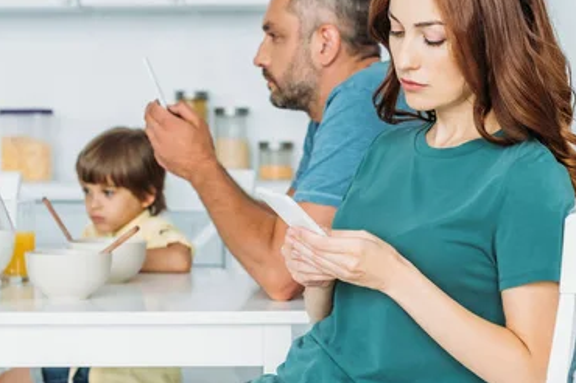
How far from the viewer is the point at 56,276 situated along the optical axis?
173cm

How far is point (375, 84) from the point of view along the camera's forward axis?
1.96 m

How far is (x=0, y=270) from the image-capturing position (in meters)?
1.84

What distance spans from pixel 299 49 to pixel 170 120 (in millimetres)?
360

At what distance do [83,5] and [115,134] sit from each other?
3.65 feet

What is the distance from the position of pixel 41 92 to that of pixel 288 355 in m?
2.53

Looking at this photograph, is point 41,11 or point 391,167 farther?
point 41,11

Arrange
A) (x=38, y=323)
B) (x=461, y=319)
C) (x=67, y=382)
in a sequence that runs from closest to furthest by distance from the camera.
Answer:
(x=461, y=319) → (x=38, y=323) → (x=67, y=382)

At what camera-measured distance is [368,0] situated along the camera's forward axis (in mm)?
2225

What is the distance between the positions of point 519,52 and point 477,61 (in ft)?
0.16

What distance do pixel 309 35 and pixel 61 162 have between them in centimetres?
185

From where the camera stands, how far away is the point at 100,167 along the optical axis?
255 centimetres

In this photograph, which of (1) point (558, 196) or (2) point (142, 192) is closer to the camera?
(1) point (558, 196)

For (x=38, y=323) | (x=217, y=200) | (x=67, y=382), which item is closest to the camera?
(x=38, y=323)

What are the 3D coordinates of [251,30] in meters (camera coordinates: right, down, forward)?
(-0.12, -0.52, 3.86)

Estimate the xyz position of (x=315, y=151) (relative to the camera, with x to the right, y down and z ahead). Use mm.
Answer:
(44, -64, 1931)

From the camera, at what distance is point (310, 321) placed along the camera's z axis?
5.36ft

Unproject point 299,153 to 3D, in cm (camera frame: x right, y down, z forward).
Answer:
(4, -12, 384)

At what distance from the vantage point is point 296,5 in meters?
2.21

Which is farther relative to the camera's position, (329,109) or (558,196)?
(329,109)

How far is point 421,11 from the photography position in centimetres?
143

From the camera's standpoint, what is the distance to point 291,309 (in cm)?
169

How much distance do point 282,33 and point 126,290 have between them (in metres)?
0.61
